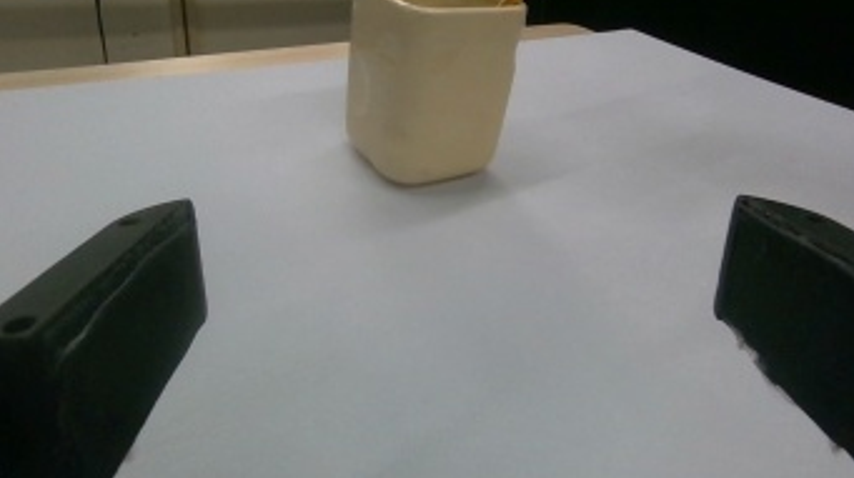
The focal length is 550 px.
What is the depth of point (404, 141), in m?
0.31
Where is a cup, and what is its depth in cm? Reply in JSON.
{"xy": [434, 31], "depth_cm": 27.7}
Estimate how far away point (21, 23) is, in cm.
119.0
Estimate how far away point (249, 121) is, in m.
0.39
